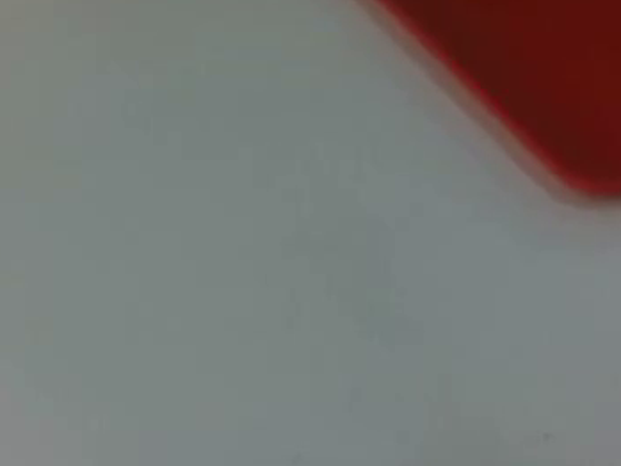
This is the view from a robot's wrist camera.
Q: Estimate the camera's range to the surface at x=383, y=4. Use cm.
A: Approx. 64.9 centimetres
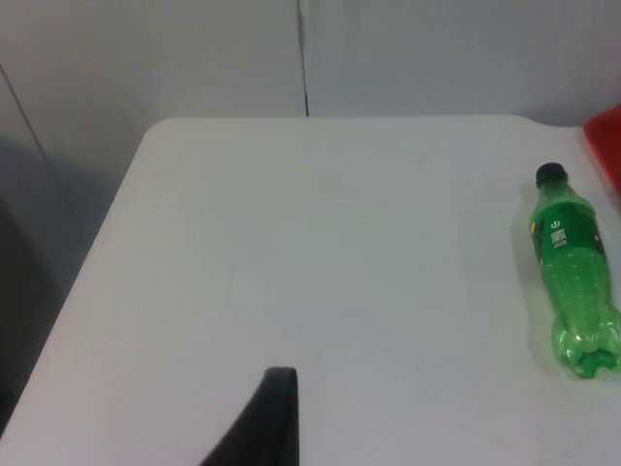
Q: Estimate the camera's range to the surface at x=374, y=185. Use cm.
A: Approx. 68.5 centimetres
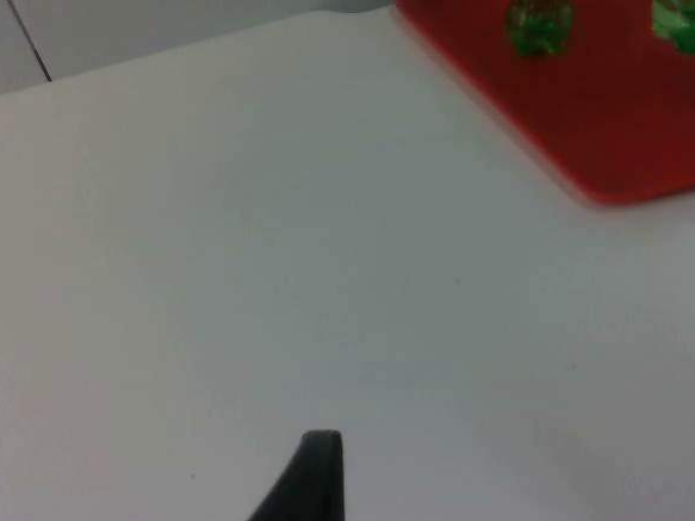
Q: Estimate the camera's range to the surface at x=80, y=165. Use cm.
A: Approx. 62.6 centimetres
